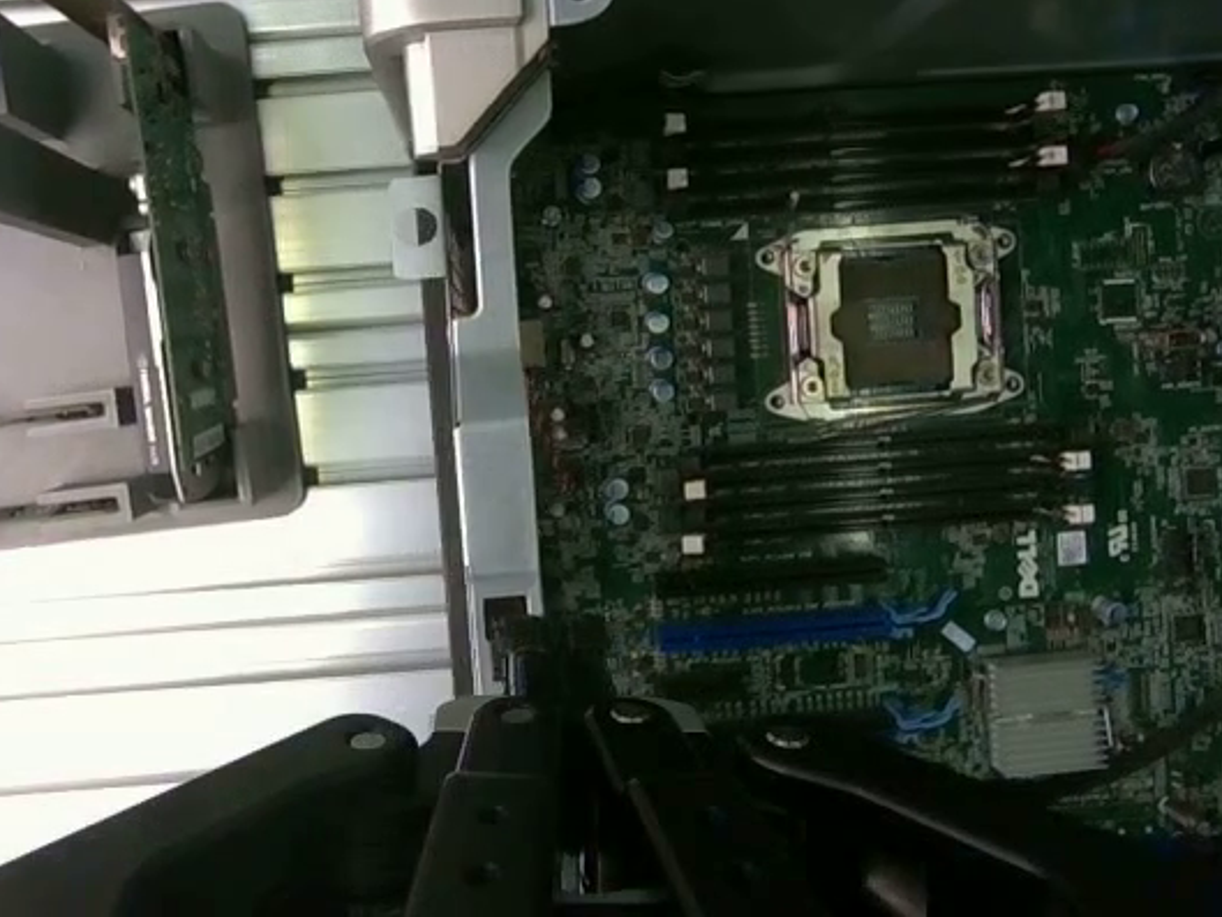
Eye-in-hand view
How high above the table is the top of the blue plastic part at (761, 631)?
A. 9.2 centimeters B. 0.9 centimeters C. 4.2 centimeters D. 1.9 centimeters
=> D. 1.9 centimeters
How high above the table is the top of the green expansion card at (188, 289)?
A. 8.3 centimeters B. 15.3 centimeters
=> A. 8.3 centimeters
